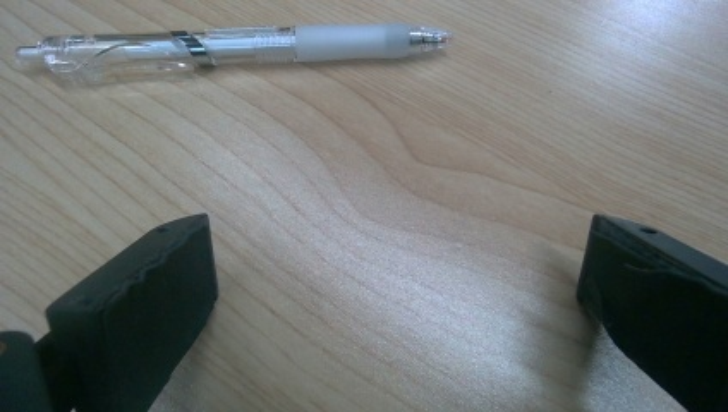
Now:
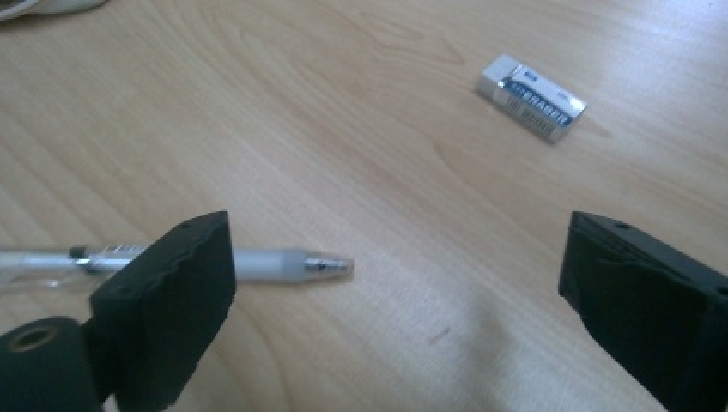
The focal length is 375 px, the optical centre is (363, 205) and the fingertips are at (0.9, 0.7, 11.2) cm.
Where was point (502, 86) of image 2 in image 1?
out of view
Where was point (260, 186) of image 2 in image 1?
out of view
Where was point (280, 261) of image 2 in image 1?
[384, 34]
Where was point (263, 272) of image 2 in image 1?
[366, 47]
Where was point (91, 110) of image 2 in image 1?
out of view
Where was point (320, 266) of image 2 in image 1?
[422, 39]
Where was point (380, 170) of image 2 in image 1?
out of view
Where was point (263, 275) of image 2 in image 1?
[365, 52]
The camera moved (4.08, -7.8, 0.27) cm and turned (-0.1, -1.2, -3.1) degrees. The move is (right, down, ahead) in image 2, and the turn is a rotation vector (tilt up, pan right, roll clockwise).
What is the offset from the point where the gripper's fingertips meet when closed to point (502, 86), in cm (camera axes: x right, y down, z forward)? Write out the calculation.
Match in image 1: out of view, so can't triangulate
Estimated depth ~ 16.0 cm
Right of the camera = (x - centre x) * depth / focal length = (502 - 363) * 16.0 / 375 = 5.9 cm
Down from the camera = (y - centre y) * depth / focal length = (86 - 205) * 16.0 / 375 = -5.1 cm
From the fingertips = (right, down, depth) - fingertips = (5.9, -5.1, 16.0) - (0.9, 0.7, 11.2) = (5.0, -5.8, 4.8) cm
Is that point where the fingertips would close? no
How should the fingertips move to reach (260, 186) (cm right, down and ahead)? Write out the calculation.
Match in image 1: out of view, so can't triangulate
Estimated depth ~ 14.9 cm
Right of the camera = (x - centre x) * depth / focal length = (260 - 363) * 14.9 / 375 = -4.1 cm
Down from the camera = (y - centre y) * depth / focal length = (186 - 205) * 14.9 / 375 = -0.8 cm
From the fingertips = (right, down, depth) - fingertips = (-4.1, -0.8, 14.9) - (0.9, 0.7, 11.2) = (-5.0, -1.5, 3.7) cm
Is that point where the fingertips would close? no
